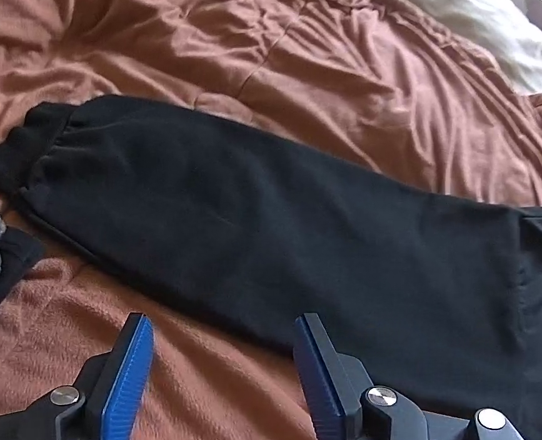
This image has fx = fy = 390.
Question: The point at 314,212 and the point at 135,3: which one is nearer to the camera?
Answer: the point at 314,212

Question: The point at 387,430 and the point at 104,75: which one is nearer to the camera?
Answer: the point at 387,430

Question: The point at 477,337 and the point at 387,143: which one is nearer to the camera?
Answer: the point at 477,337

